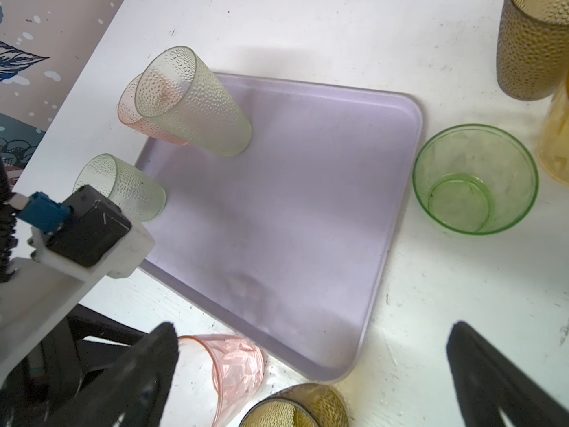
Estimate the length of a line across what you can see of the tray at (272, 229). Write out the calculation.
Real size ~ 27.6 cm
Edge pixels: (228, 325), (298, 82)
Size in the image = sqrt((298 - 228)**2 + (325 - 82)**2) = 253 px
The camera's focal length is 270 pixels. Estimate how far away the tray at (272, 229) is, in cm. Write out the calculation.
Depth = focal length * real size / size in the image = 270 * 27.6 / 253 = 29.5 cm
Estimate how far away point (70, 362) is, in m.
0.153
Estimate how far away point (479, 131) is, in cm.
19.2
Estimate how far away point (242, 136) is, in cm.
34.3
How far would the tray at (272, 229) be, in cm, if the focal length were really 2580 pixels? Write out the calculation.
Depth = focal length * real size / size in the image = 2580 * 27.6 / 253 = 281.5 cm
